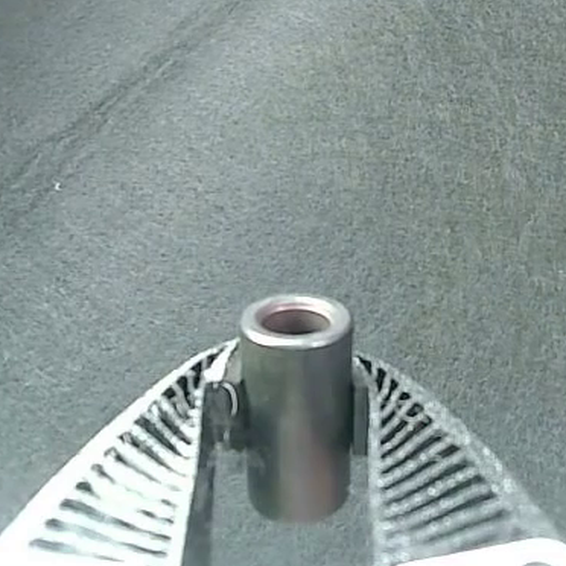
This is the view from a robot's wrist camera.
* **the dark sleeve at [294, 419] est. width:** 21 mm
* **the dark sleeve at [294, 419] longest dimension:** 41 mm
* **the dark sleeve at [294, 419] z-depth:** 122 mm
